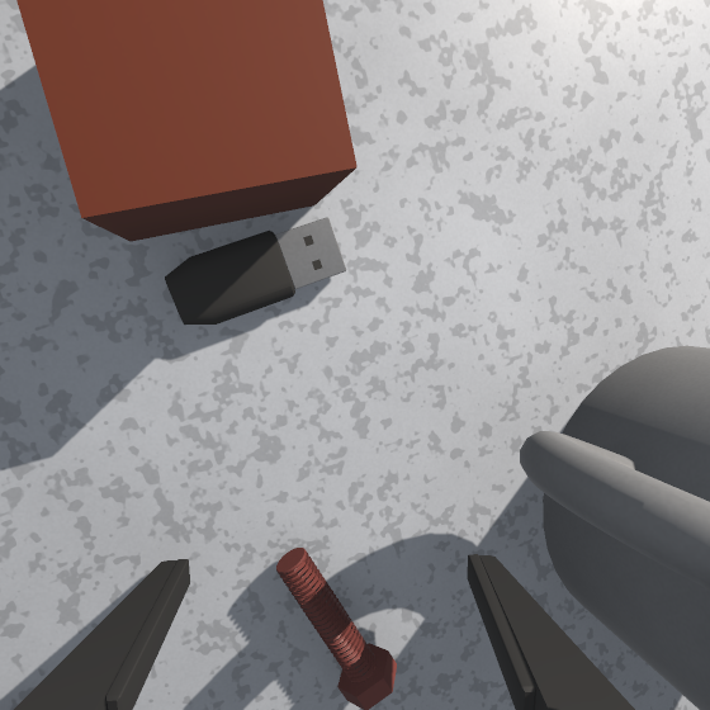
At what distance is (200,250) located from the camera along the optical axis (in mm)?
113

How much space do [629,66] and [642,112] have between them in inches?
0.44

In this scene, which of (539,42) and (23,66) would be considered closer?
(23,66)

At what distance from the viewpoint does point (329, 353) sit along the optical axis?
12.2 centimetres

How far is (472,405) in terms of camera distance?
0.435 ft

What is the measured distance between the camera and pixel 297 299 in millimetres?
119

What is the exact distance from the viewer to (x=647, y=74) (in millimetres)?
133

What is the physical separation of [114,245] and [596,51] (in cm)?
12.0

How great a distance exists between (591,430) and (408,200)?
71 millimetres

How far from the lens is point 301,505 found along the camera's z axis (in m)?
0.125

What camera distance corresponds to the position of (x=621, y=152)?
13.4 centimetres

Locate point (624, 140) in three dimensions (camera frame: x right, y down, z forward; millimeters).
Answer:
(67, -54, 134)

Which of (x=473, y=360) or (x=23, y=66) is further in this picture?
(x=473, y=360)

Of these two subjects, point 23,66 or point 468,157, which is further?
point 468,157

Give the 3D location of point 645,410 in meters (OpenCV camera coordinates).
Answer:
(0.066, 0.013, 0.121)

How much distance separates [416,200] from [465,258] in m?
0.018

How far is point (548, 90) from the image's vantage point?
127 millimetres
